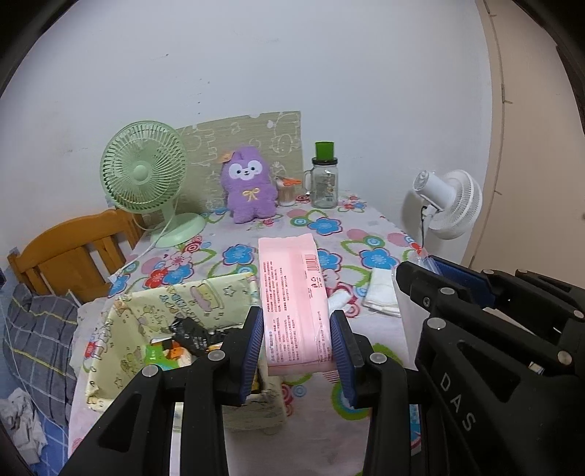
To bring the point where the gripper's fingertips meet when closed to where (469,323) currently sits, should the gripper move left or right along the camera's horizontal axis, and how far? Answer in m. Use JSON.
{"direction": "right", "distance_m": 0.064}

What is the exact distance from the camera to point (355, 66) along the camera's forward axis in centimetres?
53.6

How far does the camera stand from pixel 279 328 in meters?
0.121

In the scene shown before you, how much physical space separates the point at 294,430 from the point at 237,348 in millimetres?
188

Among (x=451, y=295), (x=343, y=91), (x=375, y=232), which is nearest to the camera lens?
(x=451, y=295)

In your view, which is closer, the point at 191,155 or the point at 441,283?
the point at 441,283

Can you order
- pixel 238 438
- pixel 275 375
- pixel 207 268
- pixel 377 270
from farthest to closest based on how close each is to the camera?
pixel 207 268 → pixel 377 270 → pixel 238 438 → pixel 275 375

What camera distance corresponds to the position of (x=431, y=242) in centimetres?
108.4

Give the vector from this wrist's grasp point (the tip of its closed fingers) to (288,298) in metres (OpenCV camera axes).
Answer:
(-0.004, -0.010, 0.000)

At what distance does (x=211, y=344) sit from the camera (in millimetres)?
241

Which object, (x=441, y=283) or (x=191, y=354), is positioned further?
(x=191, y=354)

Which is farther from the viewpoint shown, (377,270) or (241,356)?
(377,270)

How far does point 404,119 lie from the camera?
26.71 inches

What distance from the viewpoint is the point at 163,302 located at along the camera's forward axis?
24.9cm

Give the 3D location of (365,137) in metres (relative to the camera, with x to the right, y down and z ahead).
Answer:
(0.251, -0.421, 0.697)

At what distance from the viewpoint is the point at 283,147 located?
65.8 centimetres

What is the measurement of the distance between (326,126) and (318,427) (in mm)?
767

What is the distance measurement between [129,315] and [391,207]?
3.120 ft

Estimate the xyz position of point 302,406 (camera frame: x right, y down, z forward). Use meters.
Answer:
(0.009, 0.172, 0.216)

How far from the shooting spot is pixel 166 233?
1.805ft

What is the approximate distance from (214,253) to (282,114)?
1.540 ft

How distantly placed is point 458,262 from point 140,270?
1668mm

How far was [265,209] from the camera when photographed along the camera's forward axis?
23.75 inches

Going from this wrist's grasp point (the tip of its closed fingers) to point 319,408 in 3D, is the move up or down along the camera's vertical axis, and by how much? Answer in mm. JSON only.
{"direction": "down", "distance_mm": 138}

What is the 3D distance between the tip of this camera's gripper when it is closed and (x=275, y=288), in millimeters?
19

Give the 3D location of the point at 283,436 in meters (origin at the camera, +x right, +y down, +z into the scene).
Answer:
(-0.013, 0.195, 0.186)

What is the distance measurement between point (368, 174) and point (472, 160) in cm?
71.2
